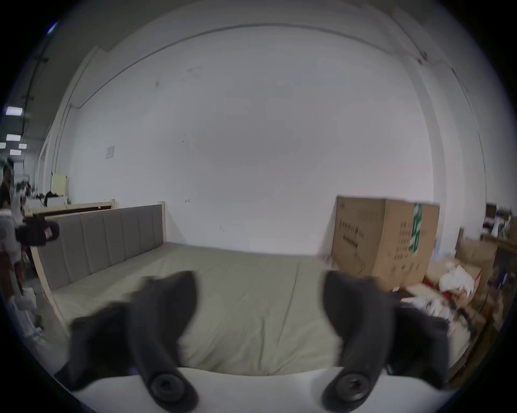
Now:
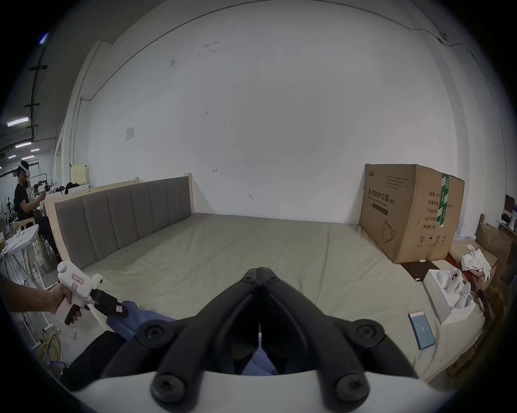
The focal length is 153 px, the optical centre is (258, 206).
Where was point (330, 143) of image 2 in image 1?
[302, 177]
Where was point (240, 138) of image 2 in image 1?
[213, 170]
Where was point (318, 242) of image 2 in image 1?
[286, 277]
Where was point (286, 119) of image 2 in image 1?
[259, 152]
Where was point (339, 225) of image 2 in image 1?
[309, 258]
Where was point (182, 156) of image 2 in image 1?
[157, 183]
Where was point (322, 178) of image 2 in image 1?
[293, 211]
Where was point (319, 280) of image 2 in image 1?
[283, 318]
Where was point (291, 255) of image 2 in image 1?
[257, 292]
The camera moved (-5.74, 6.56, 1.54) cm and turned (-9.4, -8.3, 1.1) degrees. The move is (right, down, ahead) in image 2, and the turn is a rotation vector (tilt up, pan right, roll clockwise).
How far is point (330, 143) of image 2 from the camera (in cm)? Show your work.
In image 1: (302, 177)
Lens distortion: too large to triangulate
Depth by eye ≈ 102.3 cm
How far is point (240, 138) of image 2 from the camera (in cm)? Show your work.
In image 1: (213, 170)
Lens distortion: small
With the camera's turn undone = (213, 170) rotated by (9.4, 8.3, -1.1) degrees = (234, 145)
Shift in y = 145 − 138 = 7 px, too small to triangulate
Depth by eye ≈ 117.1 cm
